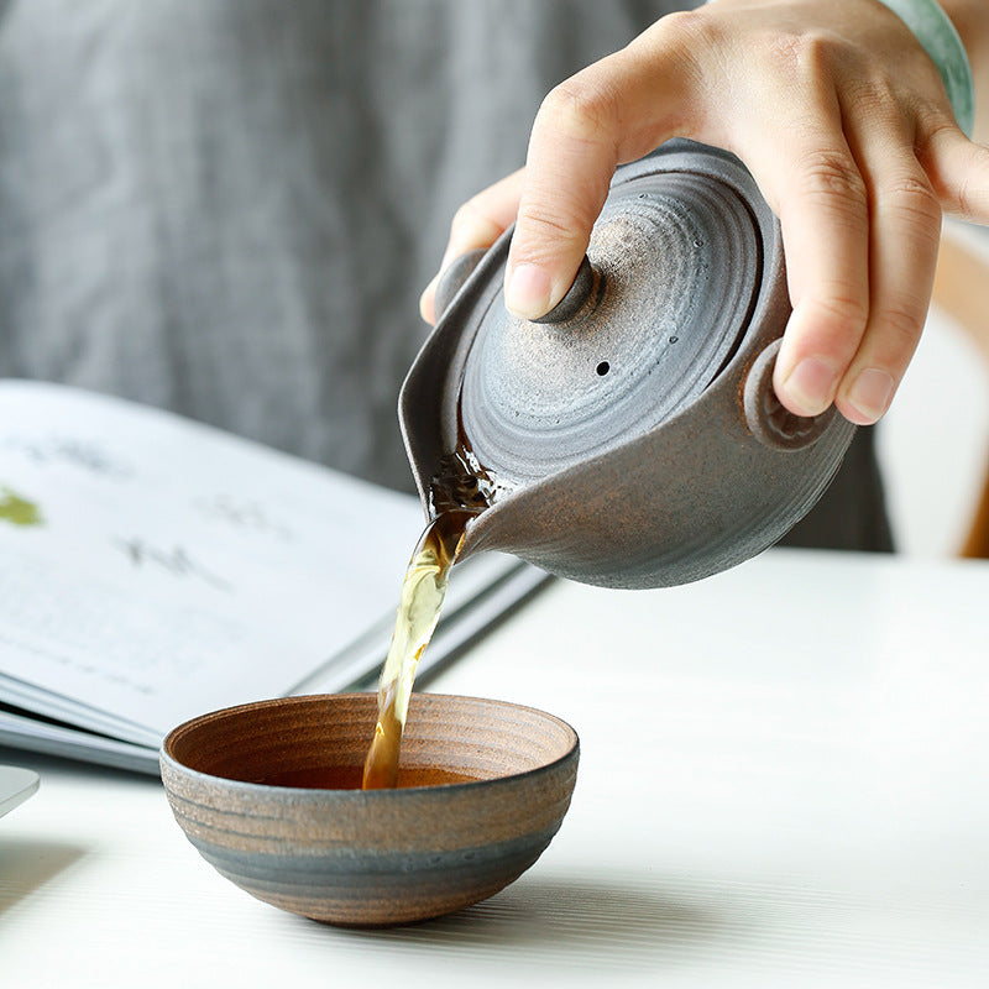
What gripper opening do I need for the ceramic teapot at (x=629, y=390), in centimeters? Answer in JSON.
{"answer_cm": 9.4}
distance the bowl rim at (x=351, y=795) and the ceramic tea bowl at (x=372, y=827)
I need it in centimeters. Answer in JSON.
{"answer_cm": 0.7}
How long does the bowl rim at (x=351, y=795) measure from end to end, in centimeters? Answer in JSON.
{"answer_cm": 7.8}
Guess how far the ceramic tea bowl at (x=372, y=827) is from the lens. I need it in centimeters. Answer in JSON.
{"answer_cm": 38.2}
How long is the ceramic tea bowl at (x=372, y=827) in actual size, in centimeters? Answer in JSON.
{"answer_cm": 7.6}
